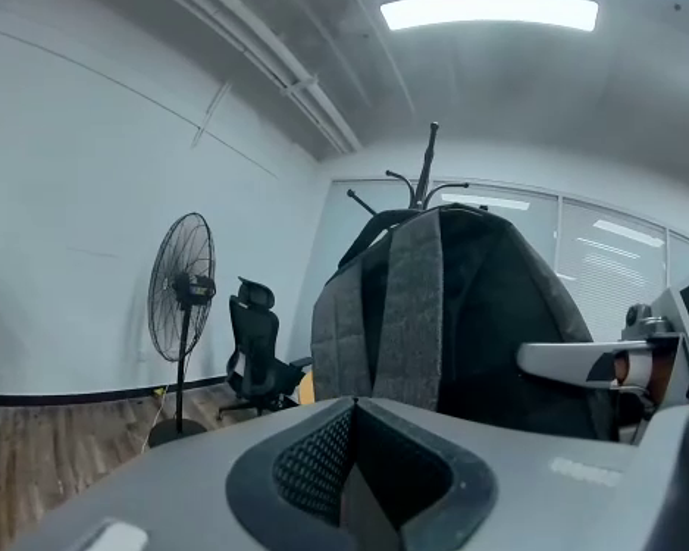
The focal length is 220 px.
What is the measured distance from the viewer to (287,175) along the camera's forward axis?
2.153 metres

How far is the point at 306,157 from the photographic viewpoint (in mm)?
2333

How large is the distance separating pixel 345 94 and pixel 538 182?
2064 millimetres

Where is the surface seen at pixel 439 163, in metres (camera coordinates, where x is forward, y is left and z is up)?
(1.803, -0.844, 1.016)

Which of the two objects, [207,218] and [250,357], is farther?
[207,218]

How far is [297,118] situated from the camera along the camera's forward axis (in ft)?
6.883

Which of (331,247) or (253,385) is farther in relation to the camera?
(331,247)

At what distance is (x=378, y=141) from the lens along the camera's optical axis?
215.7 centimetres

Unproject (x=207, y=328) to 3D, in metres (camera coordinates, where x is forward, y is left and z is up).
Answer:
(1.725, 1.192, -0.443)

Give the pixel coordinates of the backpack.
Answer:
(444, 319)

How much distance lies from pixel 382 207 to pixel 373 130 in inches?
38.35

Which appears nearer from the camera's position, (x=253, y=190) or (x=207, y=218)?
(x=207, y=218)

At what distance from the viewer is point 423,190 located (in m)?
0.591

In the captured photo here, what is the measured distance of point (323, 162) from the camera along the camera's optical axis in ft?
8.089

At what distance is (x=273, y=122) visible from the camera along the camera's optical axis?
1.885 metres

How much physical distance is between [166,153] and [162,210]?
0.402 m

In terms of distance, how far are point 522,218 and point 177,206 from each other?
8.436 feet

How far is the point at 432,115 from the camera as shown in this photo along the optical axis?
1897mm
